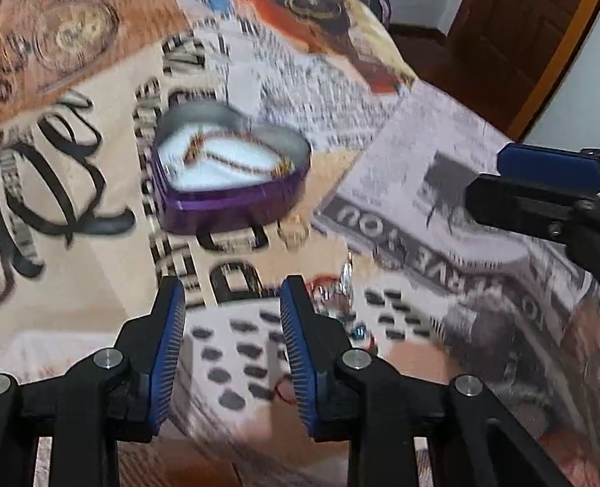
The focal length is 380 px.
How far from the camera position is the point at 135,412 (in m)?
0.067

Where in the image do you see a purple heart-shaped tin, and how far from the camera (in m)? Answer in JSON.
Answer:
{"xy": [234, 197], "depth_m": 0.193}

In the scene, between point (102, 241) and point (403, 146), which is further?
point (403, 146)

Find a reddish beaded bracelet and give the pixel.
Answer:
(227, 159)

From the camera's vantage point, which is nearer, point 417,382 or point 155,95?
point 417,382

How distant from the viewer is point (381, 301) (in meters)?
0.204

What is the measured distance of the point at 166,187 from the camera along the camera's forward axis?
180 mm

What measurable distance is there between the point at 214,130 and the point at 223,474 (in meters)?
0.202

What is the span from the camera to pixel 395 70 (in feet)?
1.280

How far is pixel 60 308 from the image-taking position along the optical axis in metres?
0.169

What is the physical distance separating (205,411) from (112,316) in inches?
2.84

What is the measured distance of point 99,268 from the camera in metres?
0.186

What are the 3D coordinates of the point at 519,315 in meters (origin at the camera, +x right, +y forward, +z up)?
(0.129, 0.191, -0.045)

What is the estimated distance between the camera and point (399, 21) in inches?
70.93

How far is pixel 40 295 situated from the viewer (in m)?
0.173

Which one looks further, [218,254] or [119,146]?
[119,146]

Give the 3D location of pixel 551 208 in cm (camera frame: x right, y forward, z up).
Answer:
(8.5, 10.6, 0.8)

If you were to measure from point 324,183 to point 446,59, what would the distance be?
208.2 centimetres

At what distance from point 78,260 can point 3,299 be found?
2.05 inches
